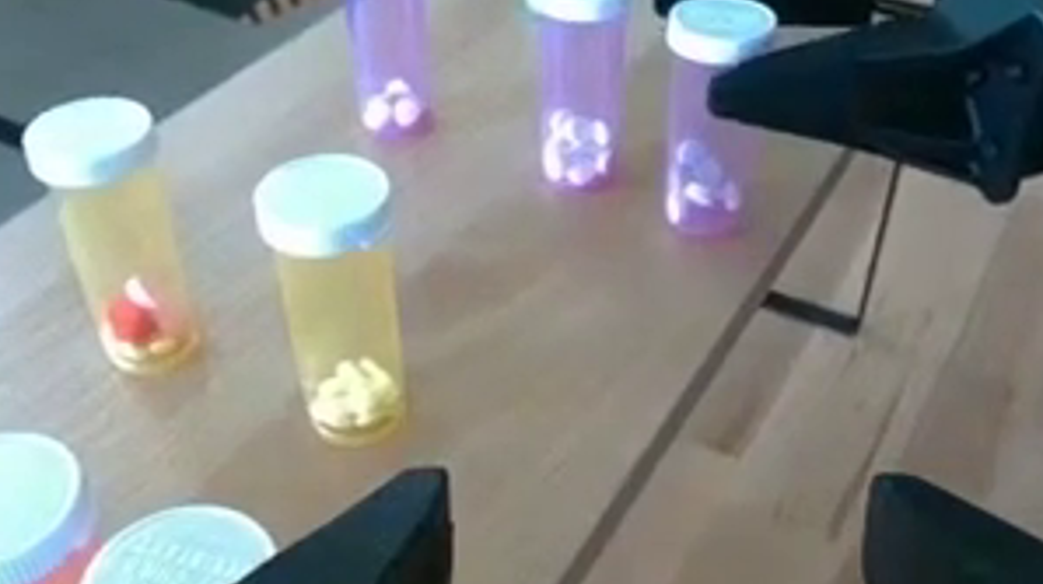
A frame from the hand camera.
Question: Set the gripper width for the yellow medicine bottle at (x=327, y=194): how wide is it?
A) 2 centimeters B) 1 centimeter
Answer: A

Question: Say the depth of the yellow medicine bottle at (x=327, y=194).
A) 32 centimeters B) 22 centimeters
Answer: B

